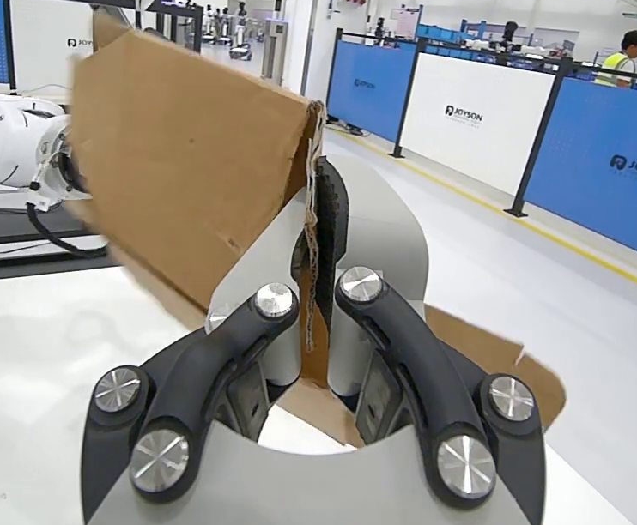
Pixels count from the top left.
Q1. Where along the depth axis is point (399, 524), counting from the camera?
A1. 0.060 metres

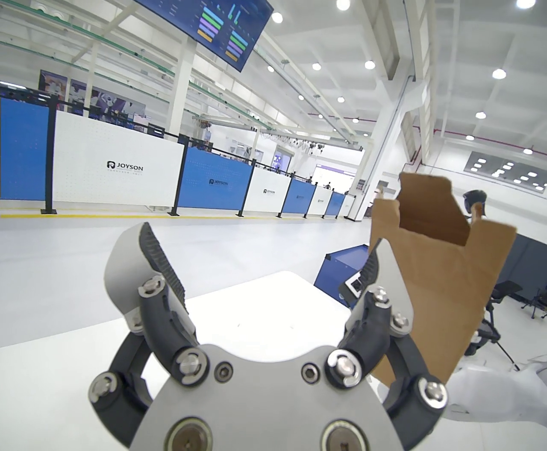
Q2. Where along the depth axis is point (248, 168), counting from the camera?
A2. 3.748 metres

